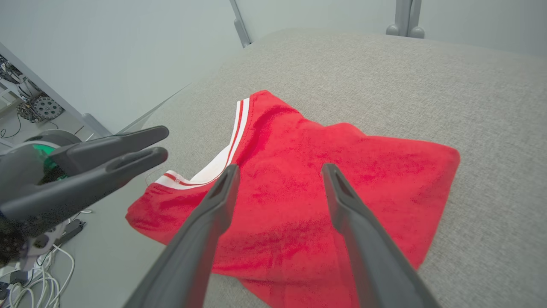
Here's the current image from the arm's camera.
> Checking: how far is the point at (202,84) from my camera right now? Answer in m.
0.444 m.
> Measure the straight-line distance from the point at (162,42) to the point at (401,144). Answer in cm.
116.1 cm.
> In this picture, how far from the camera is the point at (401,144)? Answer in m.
0.151 m.
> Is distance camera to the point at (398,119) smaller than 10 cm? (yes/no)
No.
